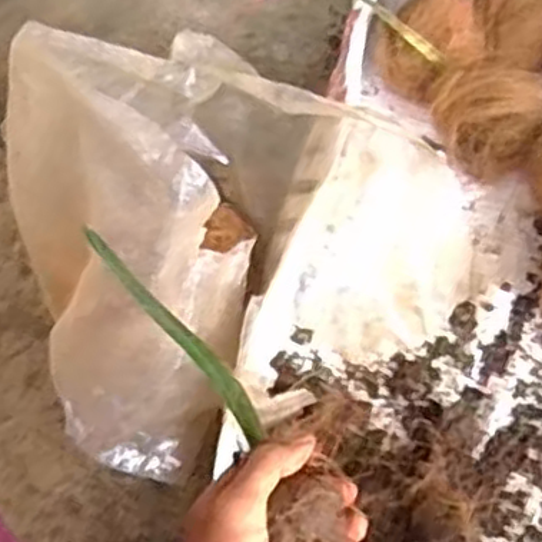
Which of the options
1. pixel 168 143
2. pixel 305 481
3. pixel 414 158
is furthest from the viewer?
pixel 414 158

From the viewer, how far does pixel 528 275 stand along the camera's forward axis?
0.762 meters

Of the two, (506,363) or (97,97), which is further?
(506,363)

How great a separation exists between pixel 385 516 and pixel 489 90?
0.359 m

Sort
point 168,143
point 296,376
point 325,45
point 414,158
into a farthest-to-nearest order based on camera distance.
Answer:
point 325,45, point 296,376, point 414,158, point 168,143

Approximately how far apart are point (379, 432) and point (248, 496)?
0.352 m

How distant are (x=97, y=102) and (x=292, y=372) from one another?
29.9cm

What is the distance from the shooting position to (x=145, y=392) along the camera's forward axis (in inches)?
27.36

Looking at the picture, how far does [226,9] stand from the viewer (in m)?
0.873

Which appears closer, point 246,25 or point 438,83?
point 438,83

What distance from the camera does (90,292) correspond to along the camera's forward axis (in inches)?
26.42

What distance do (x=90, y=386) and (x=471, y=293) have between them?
1.085ft

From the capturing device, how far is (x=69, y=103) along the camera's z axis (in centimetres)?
62.8

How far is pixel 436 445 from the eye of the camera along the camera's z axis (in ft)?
2.386

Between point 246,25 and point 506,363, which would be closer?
point 506,363

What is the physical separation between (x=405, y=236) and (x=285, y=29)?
0.263 meters

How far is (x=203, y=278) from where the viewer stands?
0.697m

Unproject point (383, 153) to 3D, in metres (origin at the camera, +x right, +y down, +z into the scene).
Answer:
(0.091, -0.095, 0.710)

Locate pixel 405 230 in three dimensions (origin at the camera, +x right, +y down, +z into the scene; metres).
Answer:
(0.110, -0.033, 0.721)

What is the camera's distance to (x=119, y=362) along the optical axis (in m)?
0.682

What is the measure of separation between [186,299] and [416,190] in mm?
203

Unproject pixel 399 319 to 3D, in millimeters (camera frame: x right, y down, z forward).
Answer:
(109, 41, 747)

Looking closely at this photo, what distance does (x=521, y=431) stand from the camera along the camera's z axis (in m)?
0.734
